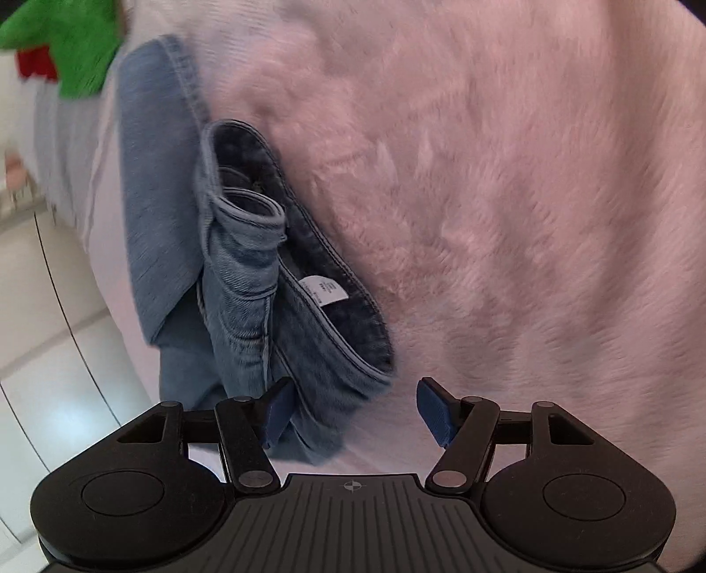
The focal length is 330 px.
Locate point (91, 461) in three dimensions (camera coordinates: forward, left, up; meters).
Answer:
(0.049, 0.058, -0.034)

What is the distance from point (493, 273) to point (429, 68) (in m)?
0.098

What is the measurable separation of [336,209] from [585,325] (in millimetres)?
141

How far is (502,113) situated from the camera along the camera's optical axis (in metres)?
0.107

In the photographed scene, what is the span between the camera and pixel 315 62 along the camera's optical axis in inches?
5.41

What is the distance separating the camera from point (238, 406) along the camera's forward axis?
0.293ft

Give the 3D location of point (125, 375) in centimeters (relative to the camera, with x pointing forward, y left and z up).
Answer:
(160.7, 138.3, -42.5)

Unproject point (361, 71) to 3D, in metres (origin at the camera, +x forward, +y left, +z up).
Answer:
(0.130, -0.004, 0.114)

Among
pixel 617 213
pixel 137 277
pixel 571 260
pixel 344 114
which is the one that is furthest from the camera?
pixel 137 277

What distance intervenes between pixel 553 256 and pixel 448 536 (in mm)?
119

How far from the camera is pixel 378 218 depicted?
6.46 inches

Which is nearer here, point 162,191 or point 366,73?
point 366,73

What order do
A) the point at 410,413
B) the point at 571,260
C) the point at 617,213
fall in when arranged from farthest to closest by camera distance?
the point at 410,413 → the point at 571,260 → the point at 617,213

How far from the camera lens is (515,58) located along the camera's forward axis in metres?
0.090

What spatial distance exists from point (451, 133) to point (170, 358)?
23.5 centimetres

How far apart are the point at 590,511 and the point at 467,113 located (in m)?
0.141

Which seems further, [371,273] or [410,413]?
[410,413]

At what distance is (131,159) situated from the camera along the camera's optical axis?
0.517 feet

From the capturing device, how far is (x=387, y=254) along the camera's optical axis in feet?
0.558

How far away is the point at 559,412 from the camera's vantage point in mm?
77

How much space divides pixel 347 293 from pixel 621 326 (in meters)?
0.138

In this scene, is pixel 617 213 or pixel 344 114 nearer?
pixel 617 213

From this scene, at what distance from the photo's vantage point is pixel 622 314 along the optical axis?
0.104 meters
